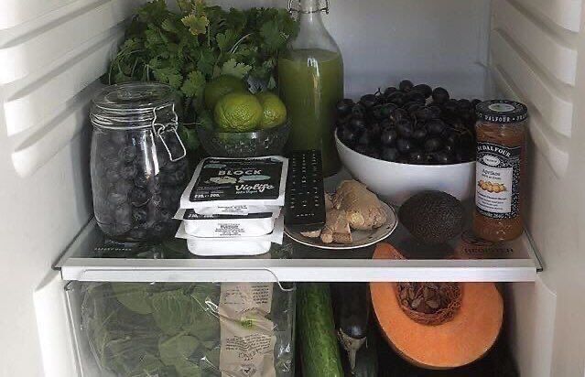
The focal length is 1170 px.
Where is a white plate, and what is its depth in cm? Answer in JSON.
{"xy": [355, 234], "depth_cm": 130.5}
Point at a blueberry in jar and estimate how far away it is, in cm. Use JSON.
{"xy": [136, 161], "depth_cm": 127.8}
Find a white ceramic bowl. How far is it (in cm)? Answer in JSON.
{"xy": [408, 177], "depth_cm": 133.8}
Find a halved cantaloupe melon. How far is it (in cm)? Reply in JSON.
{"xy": [444, 335], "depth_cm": 130.1}
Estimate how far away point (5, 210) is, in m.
1.12
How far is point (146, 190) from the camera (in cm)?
128.2
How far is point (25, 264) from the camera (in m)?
1.17
